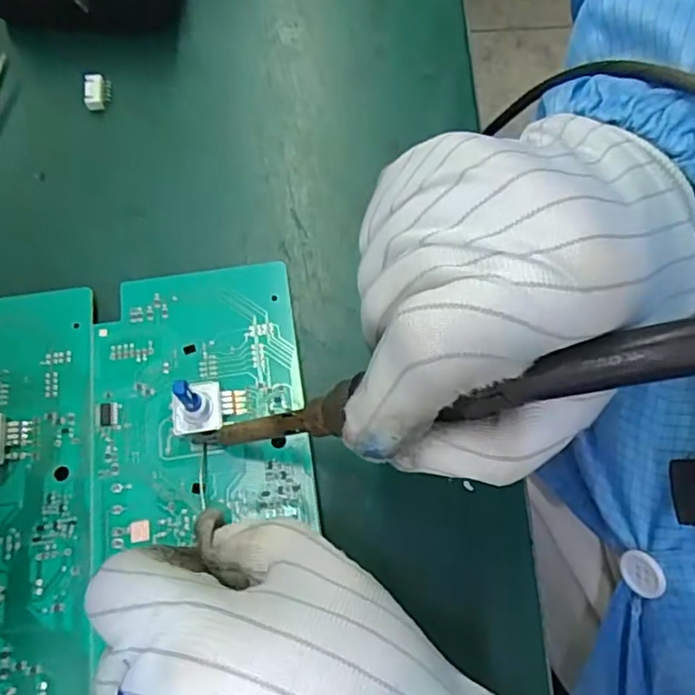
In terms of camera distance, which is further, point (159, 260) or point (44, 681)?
point (159, 260)

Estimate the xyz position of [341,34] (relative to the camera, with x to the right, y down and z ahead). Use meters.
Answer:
(-0.003, -0.161, 0.324)

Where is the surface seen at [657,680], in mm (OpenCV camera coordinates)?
(138, 148, 280)

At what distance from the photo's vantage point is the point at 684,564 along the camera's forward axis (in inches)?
9.98

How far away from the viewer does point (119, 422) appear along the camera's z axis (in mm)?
244

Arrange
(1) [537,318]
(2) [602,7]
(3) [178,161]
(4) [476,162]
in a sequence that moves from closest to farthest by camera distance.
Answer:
(1) [537,318], (4) [476,162], (2) [602,7], (3) [178,161]

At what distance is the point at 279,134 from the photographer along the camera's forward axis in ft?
0.979

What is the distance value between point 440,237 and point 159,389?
139 mm

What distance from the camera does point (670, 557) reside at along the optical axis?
0.258 meters

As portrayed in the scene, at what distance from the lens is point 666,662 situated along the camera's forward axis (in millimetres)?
269

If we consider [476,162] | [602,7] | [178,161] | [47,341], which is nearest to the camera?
[476,162]

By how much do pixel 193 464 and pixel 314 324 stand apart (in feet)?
0.249

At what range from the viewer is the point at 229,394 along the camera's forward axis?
0.247 meters

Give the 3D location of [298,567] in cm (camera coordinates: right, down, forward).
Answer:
(-1.4, 6.2, 17.8)

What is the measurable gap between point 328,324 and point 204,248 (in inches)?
2.54

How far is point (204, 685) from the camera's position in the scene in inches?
5.71

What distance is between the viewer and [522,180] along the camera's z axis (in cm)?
15.5

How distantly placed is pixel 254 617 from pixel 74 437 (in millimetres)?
123

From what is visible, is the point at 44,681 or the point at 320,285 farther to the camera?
the point at 320,285

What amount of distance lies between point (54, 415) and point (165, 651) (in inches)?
4.96

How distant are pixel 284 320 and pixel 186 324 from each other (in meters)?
0.040

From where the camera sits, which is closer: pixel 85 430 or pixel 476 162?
pixel 476 162

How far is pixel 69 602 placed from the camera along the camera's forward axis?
0.719 feet
